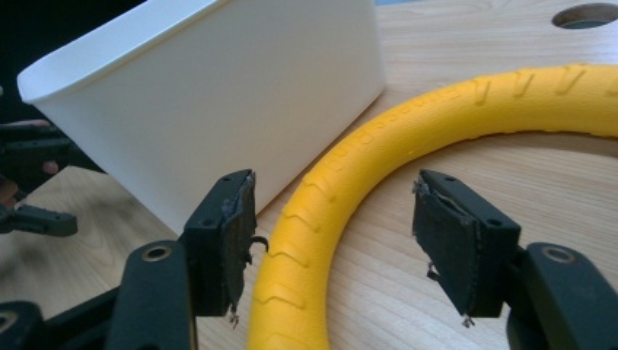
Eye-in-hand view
How far from point (420, 104) is point (175, 254) (inches)? Format: JSON
Answer: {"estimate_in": 7.6}
I want to know how far point (420, 104) is from the camera. (Unit: inches) Format: JSON
Answer: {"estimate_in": 8.5}
Is point (464, 142) at less than 4.8 inches from the camera? Format: JSON
Answer: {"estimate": false}
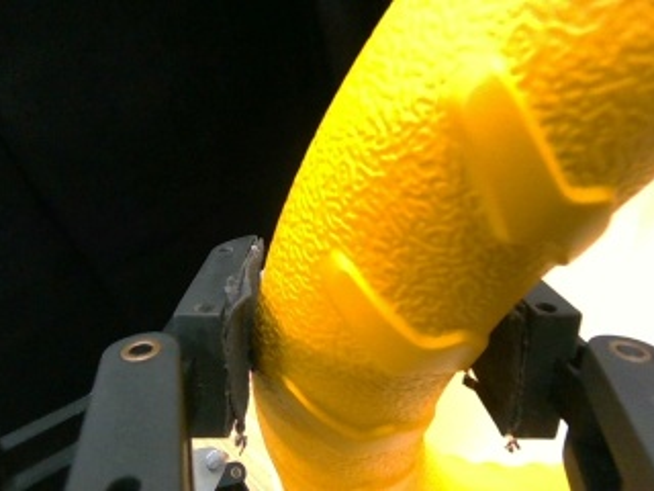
How far from point (127, 199) is point (72, 31) (inches)? Format: JSON
Answer: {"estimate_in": 14.6}
I want to know how far point (293, 101) is from the camera. (Unit: inches) Format: JSON
Answer: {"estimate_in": 50.8}
Is point (127, 199) at less than 21 inches from the camera? Format: JSON
Answer: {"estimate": false}
